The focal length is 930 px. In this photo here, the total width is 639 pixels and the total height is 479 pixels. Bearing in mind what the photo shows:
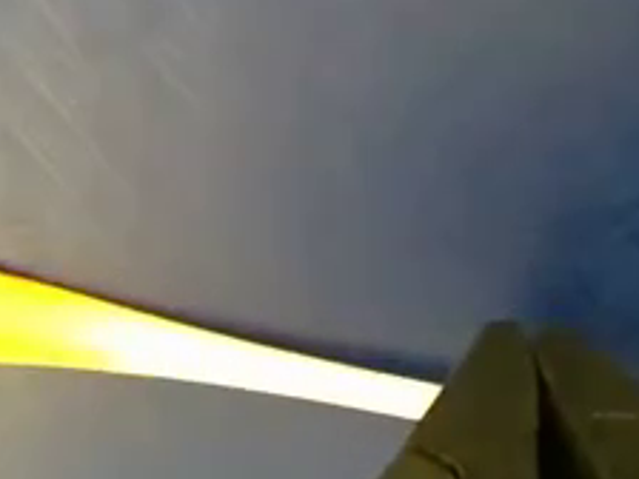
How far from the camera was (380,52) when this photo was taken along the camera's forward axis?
0.111m

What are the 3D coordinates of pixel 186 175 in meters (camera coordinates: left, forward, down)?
(0.017, 0.125, -0.009)

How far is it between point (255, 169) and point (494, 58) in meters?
0.035

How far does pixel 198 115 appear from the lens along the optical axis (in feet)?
0.402

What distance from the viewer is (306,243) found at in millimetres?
121

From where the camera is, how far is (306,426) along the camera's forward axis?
5.02 inches

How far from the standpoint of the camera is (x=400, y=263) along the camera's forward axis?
11.6 cm

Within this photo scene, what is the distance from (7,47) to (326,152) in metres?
0.048

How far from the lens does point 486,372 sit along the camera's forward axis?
92 millimetres

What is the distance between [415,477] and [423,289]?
4.9 cm

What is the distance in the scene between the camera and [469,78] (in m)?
0.107

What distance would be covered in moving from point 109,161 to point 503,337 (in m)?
0.060

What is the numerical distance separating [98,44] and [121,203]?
2.2 cm

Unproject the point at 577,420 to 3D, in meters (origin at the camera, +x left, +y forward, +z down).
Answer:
(-0.023, 0.080, 0.016)

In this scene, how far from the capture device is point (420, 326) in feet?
0.385

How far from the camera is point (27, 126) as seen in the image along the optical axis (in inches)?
5.25

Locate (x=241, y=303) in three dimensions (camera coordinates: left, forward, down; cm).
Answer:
(1.0, 12.8, 0.9)
